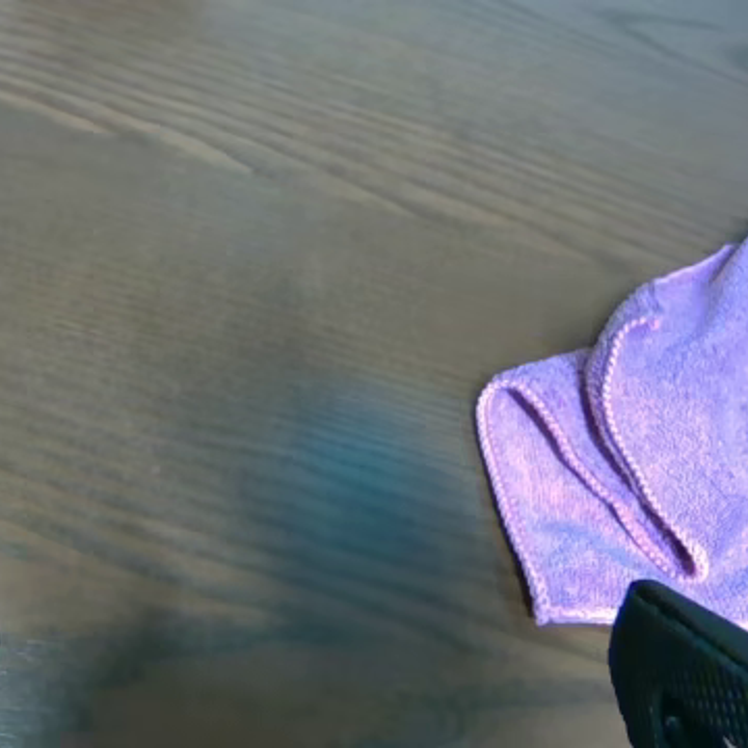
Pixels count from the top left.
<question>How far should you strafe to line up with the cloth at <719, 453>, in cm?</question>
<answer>16.2 to the right</answer>
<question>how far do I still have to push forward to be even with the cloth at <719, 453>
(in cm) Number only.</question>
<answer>14.7</answer>
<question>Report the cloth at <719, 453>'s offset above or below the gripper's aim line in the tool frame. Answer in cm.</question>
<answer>6.8 down</answer>
